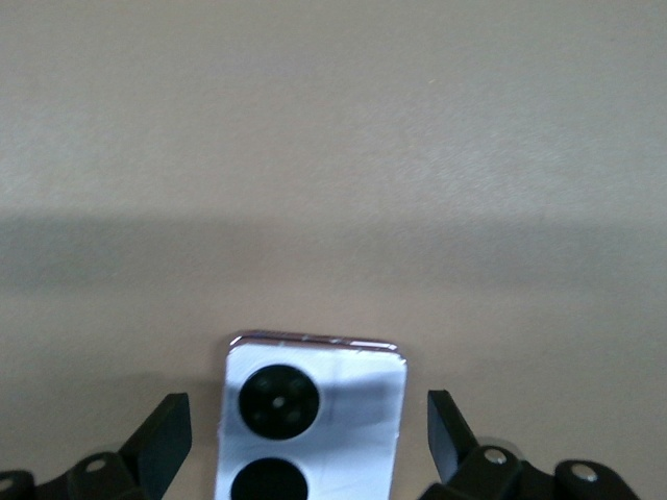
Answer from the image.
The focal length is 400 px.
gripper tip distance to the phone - 0.7cm
